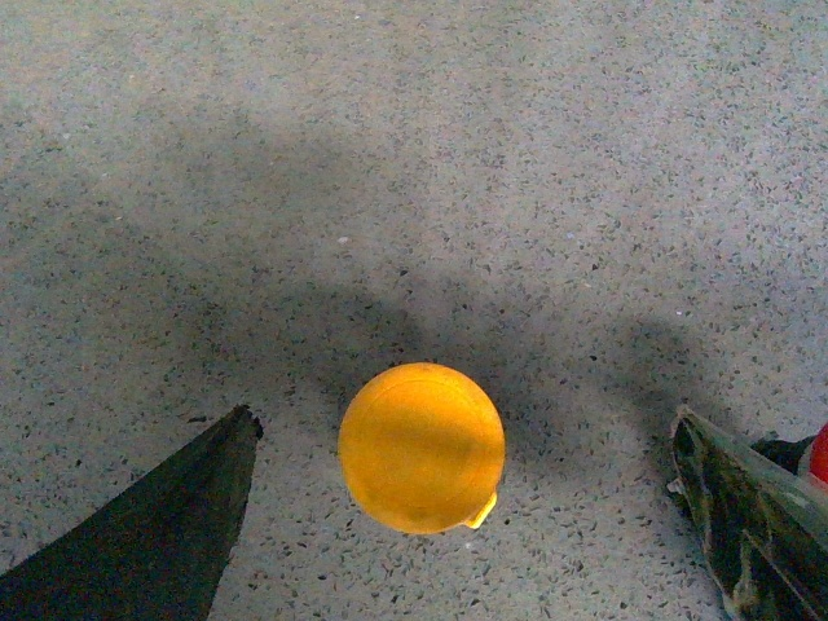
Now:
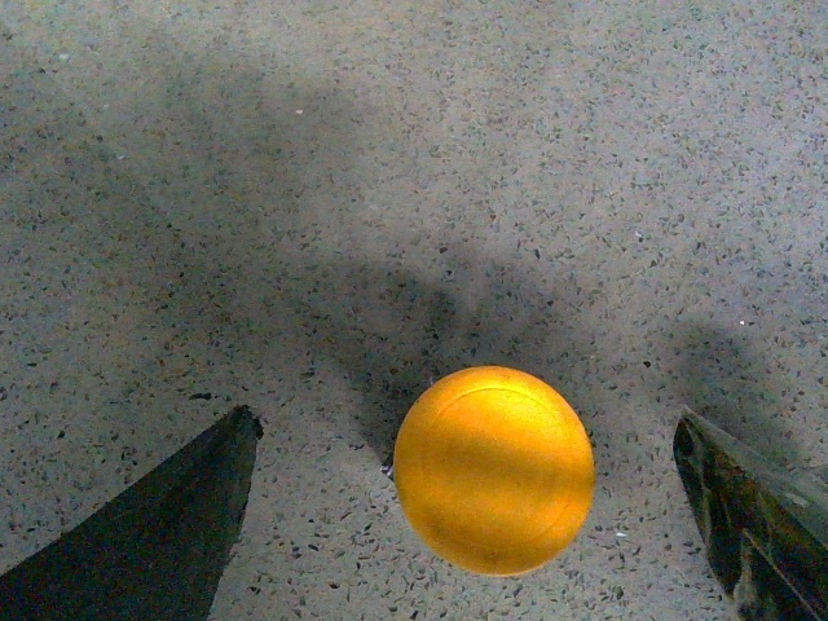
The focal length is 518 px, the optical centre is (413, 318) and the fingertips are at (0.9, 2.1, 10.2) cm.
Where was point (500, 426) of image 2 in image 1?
[421, 410]
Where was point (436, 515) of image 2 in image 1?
[369, 490]
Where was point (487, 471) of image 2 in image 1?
[411, 447]
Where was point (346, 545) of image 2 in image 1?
[330, 540]
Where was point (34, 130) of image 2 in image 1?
[44, 201]
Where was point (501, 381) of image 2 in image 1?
[423, 374]
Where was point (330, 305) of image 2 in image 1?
[306, 330]
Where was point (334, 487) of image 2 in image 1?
[317, 490]
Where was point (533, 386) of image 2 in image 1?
[450, 376]
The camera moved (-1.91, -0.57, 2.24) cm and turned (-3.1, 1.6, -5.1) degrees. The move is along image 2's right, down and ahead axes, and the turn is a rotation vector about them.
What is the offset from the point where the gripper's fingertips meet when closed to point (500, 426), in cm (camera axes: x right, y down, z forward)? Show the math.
In image 1: (421, 410)
Lens distortion: small
Corrected for the turn = (421, 410) rotated by (3.1, -1.6, 5.1) degrees = (400, 381)
Shift in x = 400 − 500 = -100 px
Pixels from centre = 400 − 413 = -13 px
Depth = (focal length × move right − pixels from centre × move ahead) / shift = (518 × (-1.91) − (-13) × 2.24) / (-100) = (-989.38 − (-29.12)) / (-100) = -960.26 / (-100) = 9.6 cm
Right of the camera = (x − centre x) × depth / focal length = (500 − 413) × 9.6 / 518 = 1.6 cm
Down from the camera = (y − centre y) × depth / focal length = (426 − 318) × 9.6 / 518 = 2.0 cm
From the fingertips = (right, down, depth) − fingertips = (1.6, 2.0, 9.6) − (0.9, 2.1, 10.2) = (0.7, -0.1, -0.6) cm
If I closed now, would that point be between the fingertips? yes
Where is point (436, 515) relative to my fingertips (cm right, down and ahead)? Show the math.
In image 1: (369, 490)
Lens distortion: small
Corrected for the turn = (369, 490) rotated by (3.1, -1.6, 5.1) degrees = (342, 455)
Shift in x = 342 − 436 = -94 px
Pixels from centre = 342 − 413 = -71 px
Depth = (focal length × move right − pixels from centre × move ahead) / shift = (518 × (-1.91) − (-71) × 2.24) / (-94) = (-989.38 − (-159.04)) / (-94) = -830.34 / (-94) = 8.8 cm
Right of the camera = (x − centre x) × depth / focal length = (436 − 413) × 8.8 / 518 = 0.4 cm
Down from the camera = (y − centre y) × depth / focal length = (515 − 318) × 8.8 / 518 = 3.3 cm
From the fingertips = (right, down, depth) − fingertips = (0.4, 3.3, 8.8) − (0.9, 2.1, 10.2) = (-0.5, 1.2, -1.4) cm
If I closed now, would that point be between the fingertips? yes
